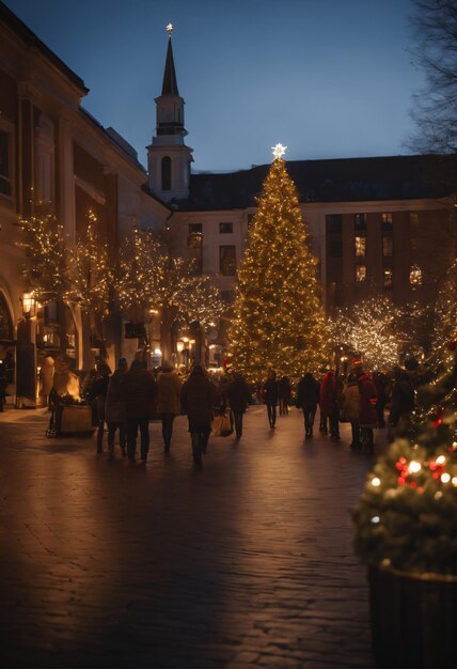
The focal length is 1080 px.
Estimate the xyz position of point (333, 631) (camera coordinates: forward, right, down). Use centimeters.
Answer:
(675, 66, 185)

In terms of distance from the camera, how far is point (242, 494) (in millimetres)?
14062

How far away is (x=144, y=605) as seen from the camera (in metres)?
7.52

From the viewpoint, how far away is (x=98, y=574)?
8.66 metres

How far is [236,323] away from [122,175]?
1347cm

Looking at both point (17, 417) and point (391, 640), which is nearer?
point (391, 640)

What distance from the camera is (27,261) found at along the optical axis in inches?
1476

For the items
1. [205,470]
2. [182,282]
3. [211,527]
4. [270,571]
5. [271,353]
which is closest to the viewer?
[270,571]

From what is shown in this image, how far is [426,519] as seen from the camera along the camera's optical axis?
5.35 m

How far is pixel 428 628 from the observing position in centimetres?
542

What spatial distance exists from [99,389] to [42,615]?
52.1 feet

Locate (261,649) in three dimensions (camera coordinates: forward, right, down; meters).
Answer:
(6.34, 0.19, 1.84)

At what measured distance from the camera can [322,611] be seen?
23.9 ft

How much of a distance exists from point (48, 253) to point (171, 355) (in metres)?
29.3

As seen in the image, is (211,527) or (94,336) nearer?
(211,527)

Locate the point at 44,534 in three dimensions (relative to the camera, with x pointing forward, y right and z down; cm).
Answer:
(1068, -182, 198)

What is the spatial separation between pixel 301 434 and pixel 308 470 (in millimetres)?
9897

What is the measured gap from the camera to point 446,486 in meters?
5.68

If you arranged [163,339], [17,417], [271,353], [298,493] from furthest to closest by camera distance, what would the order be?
[163,339] > [271,353] > [17,417] > [298,493]

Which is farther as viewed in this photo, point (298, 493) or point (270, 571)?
point (298, 493)

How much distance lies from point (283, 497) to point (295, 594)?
5.82 meters

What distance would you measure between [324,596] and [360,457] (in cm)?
1225

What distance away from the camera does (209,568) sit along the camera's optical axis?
895cm
